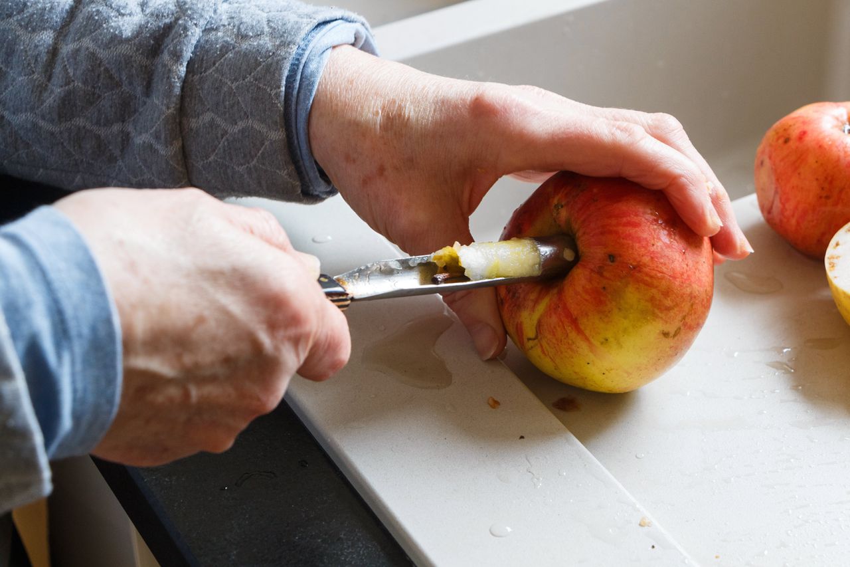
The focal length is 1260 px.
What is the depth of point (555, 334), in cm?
46.4
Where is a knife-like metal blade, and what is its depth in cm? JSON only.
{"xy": [427, 273], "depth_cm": 44.5}
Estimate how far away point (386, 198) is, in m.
0.504
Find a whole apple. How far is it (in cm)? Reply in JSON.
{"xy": [609, 284], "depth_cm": 44.9}
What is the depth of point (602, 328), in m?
0.451
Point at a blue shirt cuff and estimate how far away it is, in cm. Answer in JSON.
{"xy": [306, 92], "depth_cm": 50.1}
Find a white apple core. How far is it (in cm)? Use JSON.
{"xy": [495, 258], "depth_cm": 45.8}
